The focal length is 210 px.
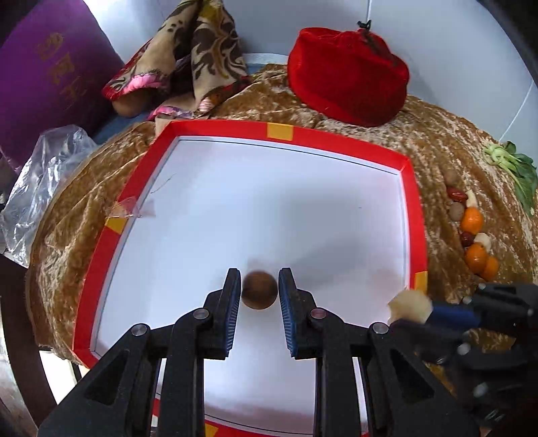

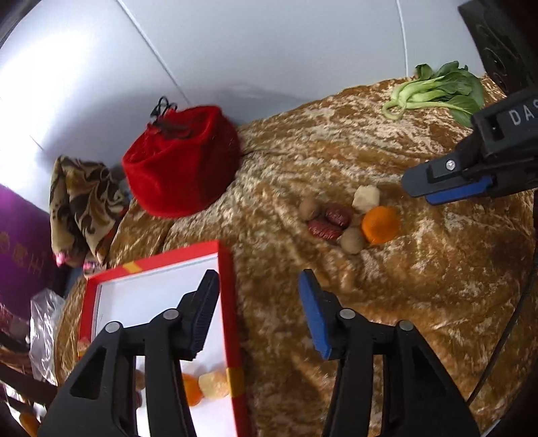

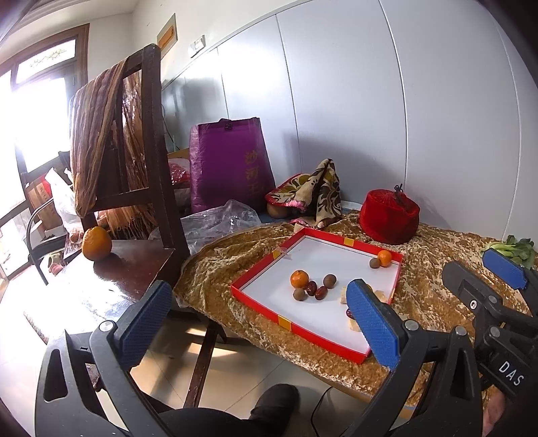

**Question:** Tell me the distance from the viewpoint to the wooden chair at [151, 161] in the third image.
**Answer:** 14.5 in

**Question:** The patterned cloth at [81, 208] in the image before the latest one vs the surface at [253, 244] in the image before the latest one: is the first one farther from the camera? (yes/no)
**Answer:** yes

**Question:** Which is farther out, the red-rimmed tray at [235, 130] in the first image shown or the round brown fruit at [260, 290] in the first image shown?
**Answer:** the red-rimmed tray

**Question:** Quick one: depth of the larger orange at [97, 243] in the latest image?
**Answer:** 15.0 in

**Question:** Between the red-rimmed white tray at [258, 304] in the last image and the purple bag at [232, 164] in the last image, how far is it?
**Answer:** 14.8 in

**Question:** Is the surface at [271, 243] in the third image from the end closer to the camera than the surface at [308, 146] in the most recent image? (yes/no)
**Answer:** yes

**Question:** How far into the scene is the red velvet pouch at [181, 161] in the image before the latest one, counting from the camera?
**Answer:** 8.2 in

